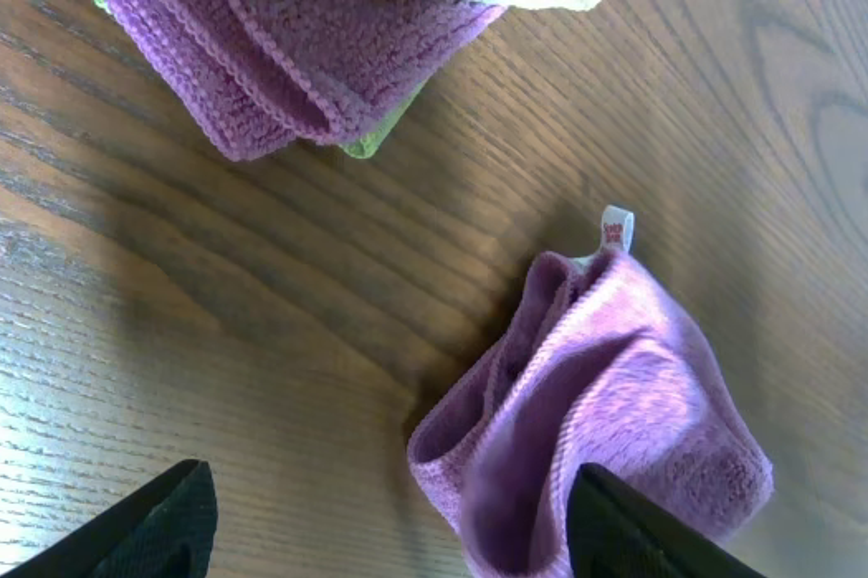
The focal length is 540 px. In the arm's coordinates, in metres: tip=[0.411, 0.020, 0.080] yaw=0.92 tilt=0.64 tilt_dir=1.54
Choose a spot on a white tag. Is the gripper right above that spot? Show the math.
White tag: pixel (619, 220)
Spot straight below the gripper: (237, 377)
Gap right in the image ≈ 0.159 m
Gap up in the image ≈ 0.054 m
Image right, in the arm's axes = (cos(yaw), sin(yaw)) = (cos(0.92), sin(0.92)) = (0.606, 0.796)
Image up, in the arm's axes = (-sin(yaw), cos(yaw)) = (-0.796, 0.606)
Move = gap right * image right + gap up * image up = 0.159 * (0.606, 0.796) + 0.054 * (-0.796, 0.606) = (0.053, 0.159) m
Goal = tip + move = (0.411, 0.020) + (0.053, 0.159) = (0.464, 0.179) m
Length of the move = sqrt(0.053^2 + 0.159^2) = 0.168 m
Lined up (within 0.02 m)? 0.168 >= 0.02, so no
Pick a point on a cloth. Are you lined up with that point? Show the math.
Cloth: pixel (597, 388)
Spot straight below the gripper: (237, 377)
Gap right in the image ≈ 0.110 m
Gap up in the image ≈ -0.006 m
Image right, in the arm's axes = (cos(yaw), sin(yaw)) = (cos(0.92), sin(0.92)) = (0.606, 0.796)
Image up, in the arm's axes = (-sin(yaw), cos(yaw)) = (-0.796, 0.606)
Move = gap right * image right + gap up * image up = 0.110 * (0.606, 0.796) + (-0.006) * (-0.796, 0.606) = (0.071, 0.084) m
Goal = tip + move = (0.411, 0.020) + (0.071, 0.084) = (0.482, 0.104) m
Length of the move = sqrt(0.071^2 + 0.084^2) = 0.110 m
Lined up (within 0.02 m)? 0.110 >= 0.02, so no
